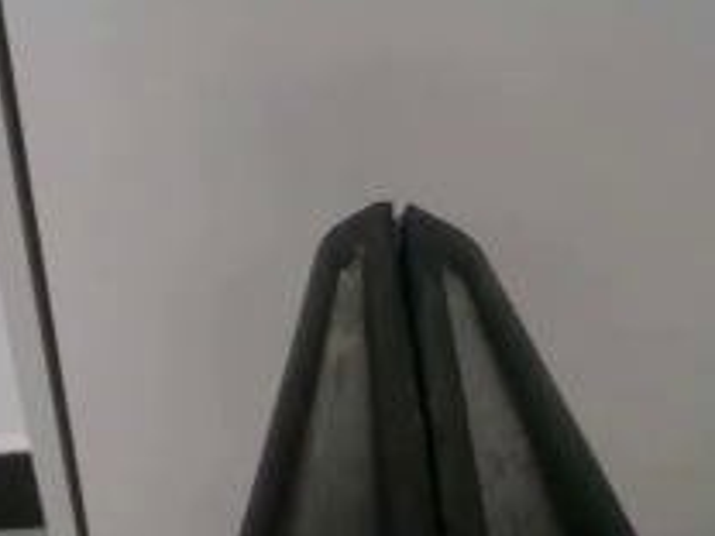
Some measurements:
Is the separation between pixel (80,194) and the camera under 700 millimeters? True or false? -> True
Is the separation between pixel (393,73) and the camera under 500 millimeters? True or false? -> True
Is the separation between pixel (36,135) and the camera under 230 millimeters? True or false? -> False
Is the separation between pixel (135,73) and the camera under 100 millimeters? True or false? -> False
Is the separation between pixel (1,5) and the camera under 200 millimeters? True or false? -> False
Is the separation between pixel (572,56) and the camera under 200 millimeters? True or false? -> False
